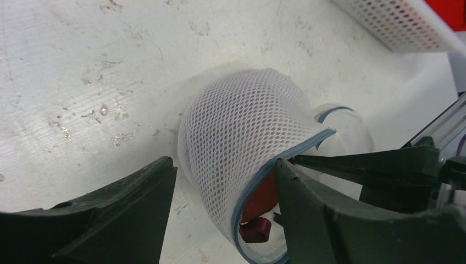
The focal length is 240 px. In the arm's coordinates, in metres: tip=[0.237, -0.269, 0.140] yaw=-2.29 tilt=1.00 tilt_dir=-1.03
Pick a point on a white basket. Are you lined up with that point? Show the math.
White basket: at (401, 21)
Where the gripper would land if lowered vertically: (208, 159)
Offset right in the image ≈ 0.289 m
Offset up in the image ≈ 0.183 m
Image right, in the arm's axes = (cos(yaw), sin(yaw)) = (cos(-2.29), sin(-2.29)) = (-0.659, -0.752)
Image up, in the arm's axes = (-sin(yaw), cos(yaw)) = (0.752, -0.659)
Move = offset right × image right + offset up × image up = 0.289 × (-0.659, -0.752) + 0.183 × (0.752, -0.659) = (-0.053, -0.338) m
Goal = tip + move = (0.237, -0.269) + (-0.053, -0.338) = (0.184, -0.607) m
Length of the move = √((-0.053)² + (-0.338)²) = 0.342 m
Lined up (within 0.02 m)? 0.342 ≥ 0.02, so no
